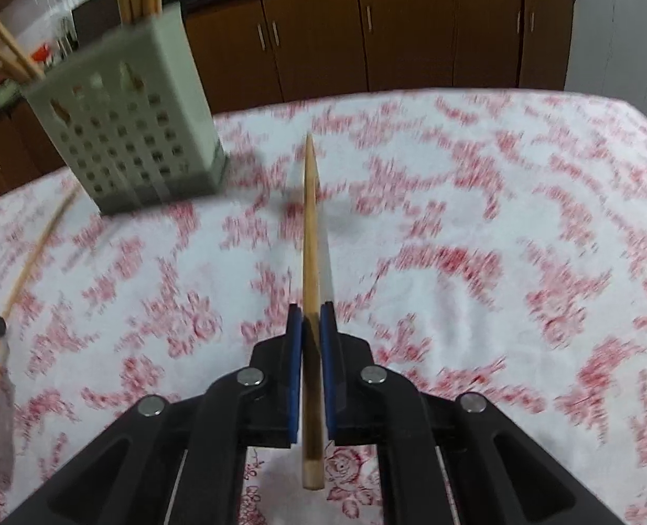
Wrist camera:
Q1. What's the depth to the spot at pixel (509,162)? No need to be exact.
A1. Maybe 22cm.

Q2. The spot at pixel (340,259): more than 8cm from the lens or not?
A2. Yes.

Q3. Can you tell how far the spot at pixel (360,490) is from the camera? No need to be exact.
A3. About 11cm.

Q4. does the spot at pixel (409,36) sit further than 170cm away from the lens
A4. No.

Q5. What distance is the perforated holder @ (128,124) from the camera at? No need to be exact.
A5. 18cm or so.

